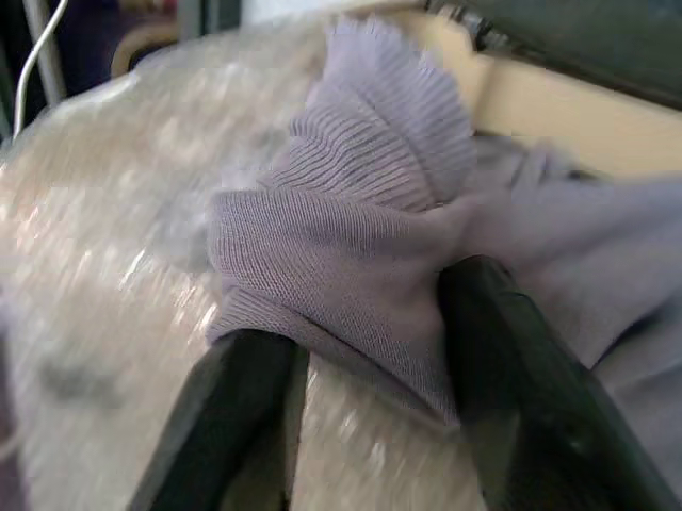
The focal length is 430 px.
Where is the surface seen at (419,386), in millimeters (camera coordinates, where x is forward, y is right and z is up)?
(72, 13, -23)

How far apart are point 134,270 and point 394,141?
0.327 ft

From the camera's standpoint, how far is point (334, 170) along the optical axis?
85mm

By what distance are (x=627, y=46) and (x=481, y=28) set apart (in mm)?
93

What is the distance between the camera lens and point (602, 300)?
93 mm

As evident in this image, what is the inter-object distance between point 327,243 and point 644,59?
0.31 meters

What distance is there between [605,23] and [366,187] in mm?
289

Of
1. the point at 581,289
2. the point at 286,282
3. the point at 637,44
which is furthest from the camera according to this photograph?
the point at 637,44

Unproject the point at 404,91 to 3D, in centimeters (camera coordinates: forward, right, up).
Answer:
(9.8, 1.4, 3.6)

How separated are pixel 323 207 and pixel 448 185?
0.04 metres

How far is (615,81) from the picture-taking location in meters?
0.29

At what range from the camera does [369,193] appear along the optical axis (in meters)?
0.08

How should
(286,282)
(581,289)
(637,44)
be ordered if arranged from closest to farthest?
1. (286,282)
2. (581,289)
3. (637,44)

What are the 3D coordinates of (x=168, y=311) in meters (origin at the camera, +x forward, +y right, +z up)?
(0.138, -0.055, -0.020)

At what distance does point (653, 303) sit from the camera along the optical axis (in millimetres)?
94

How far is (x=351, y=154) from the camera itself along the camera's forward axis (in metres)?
0.09

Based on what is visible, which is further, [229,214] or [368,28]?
[368,28]

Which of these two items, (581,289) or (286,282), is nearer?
(286,282)

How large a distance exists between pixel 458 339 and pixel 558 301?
0.03m

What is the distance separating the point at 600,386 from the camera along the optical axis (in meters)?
0.06

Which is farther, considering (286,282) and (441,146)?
(441,146)

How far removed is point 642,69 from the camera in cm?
28.0

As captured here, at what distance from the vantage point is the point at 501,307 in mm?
69
